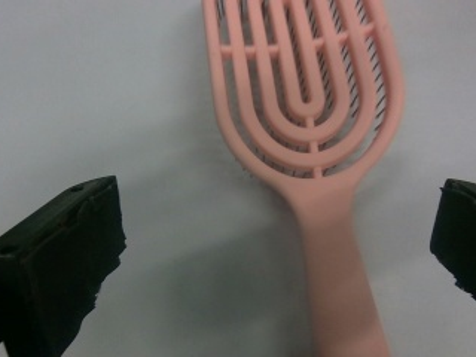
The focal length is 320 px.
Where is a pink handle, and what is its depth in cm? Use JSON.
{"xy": [348, 335], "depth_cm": 10.7}
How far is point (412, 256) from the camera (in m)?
0.138
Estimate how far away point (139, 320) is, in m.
0.140
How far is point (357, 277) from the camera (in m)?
0.114
